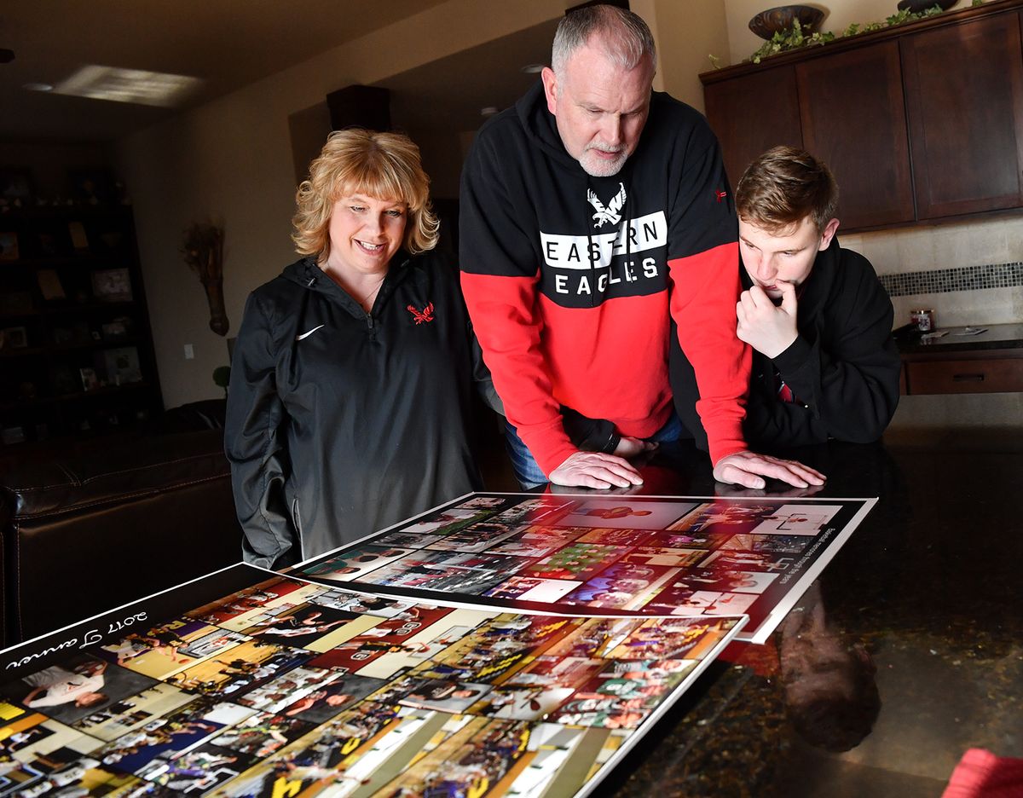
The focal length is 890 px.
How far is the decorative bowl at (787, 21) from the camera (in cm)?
402.3
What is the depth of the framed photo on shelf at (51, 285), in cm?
744.9
